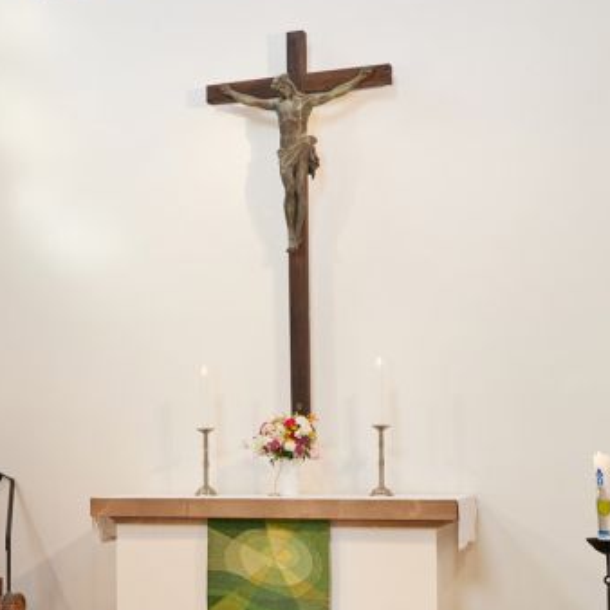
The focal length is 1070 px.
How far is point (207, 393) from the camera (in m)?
6.859
